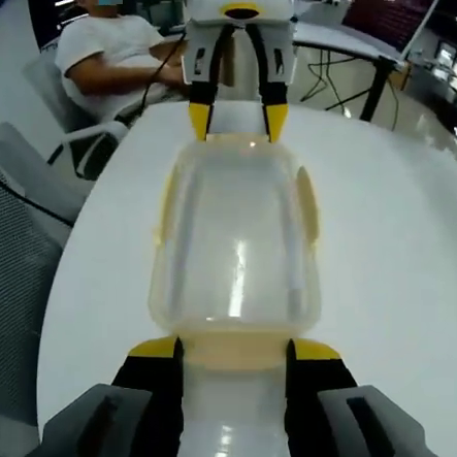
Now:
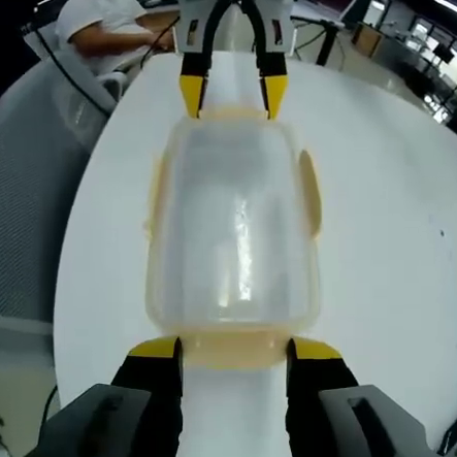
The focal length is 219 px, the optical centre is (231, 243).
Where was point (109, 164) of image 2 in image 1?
[65, 334]
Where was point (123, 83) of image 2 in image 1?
[121, 134]
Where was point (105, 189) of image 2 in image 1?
[65, 373]
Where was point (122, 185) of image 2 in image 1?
[81, 377]
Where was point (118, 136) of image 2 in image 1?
[74, 282]
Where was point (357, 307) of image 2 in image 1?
out of view
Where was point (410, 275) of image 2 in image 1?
out of view
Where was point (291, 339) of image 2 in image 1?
on the gripper
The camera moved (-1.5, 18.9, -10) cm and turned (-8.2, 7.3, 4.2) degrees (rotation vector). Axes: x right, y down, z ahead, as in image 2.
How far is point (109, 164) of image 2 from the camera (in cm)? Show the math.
Match in image 1: (65, 334)
Lens distortion: too large to triangulate
Depth ≈ 24.9 cm
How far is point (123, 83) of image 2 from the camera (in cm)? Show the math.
Match in image 1: (121, 134)
Lens distortion: too large to triangulate
Depth ≈ 47.0 cm
